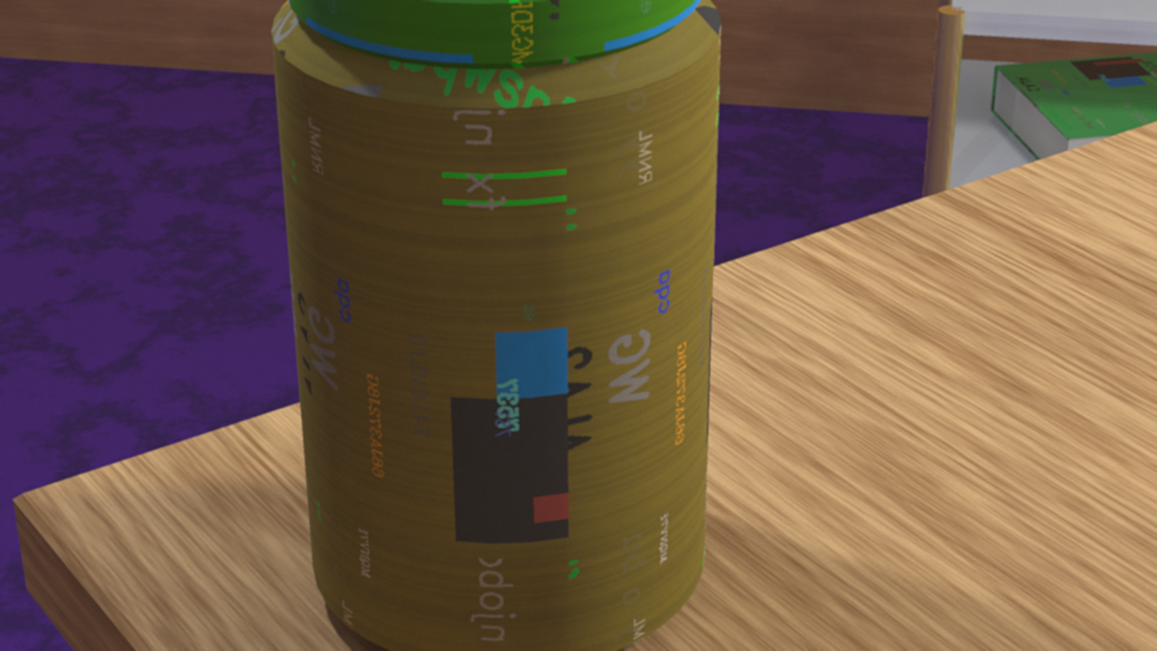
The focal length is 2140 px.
Looking at pixel column 352, row 490 and pixel column 182, row 247, the camera sits closer to pixel column 352, row 490.
The nearer to the camera, of pixel column 588, row 257 and pixel column 207, row 505, is pixel column 588, row 257.
Looking through the camera, pixel column 485, row 596 is about 16.7 inches away.
The depth of pixel column 724, row 45 is 116.3 inches.
